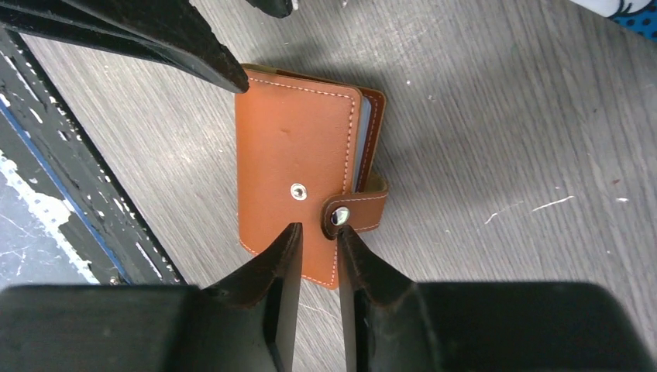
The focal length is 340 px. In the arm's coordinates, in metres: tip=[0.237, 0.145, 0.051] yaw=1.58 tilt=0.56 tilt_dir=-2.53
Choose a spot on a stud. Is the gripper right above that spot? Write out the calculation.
Stud: pixel (297, 190)
Where the gripper would land: (319, 229)
Gap right in the picture ≈ -0.016 m
Gap up in the picture ≈ 0.011 m
Picture right, in the arm's axes = (cos(yaw), sin(yaw)) = (cos(1.58), sin(1.58)) = (-0.009, 1.000)
Picture up, in the arm's axes = (-sin(yaw), cos(yaw)) = (-1.000, -0.009)
Move = gap right · picture right + gap up · picture up = -0.016 · (-0.009, 1.000) + 0.011 · (-1.000, -0.009) = (-0.011, -0.016) m
Goal = tip + move = (0.237, 0.145) + (-0.011, -0.016) = (0.226, 0.129) m
Length of the move = √((-0.011)² + (-0.016)²) = 0.019 m
Lined up (within 0.02 m)? 0.019 < 0.02, so yes
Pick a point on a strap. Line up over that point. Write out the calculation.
Strap: pixel (365, 208)
Where the gripper would land: (319, 229)
Gap right in the picture ≈ 0.017 m
Gap up in the picture ≈ 0.006 m
Picture right, in the arm's axes = (cos(yaw), sin(yaw)) = (cos(1.58), sin(1.58)) = (-0.009, 1.000)
Picture up, in the arm's axes = (-sin(yaw), cos(yaw)) = (-1.000, -0.009)
Move = gap right · picture right + gap up · picture up = 0.017 · (-0.009, 1.000) + 0.006 · (-1.000, -0.009) = (-0.006, 0.017) m
Goal = tip + move = (0.237, 0.145) + (-0.006, 0.017) = (0.231, 0.162) m
Length of the move = √((-0.006)² + 0.017²) = 0.018 m
Lined up already (within 0.02 m)? 0.018 < 0.02, so yes
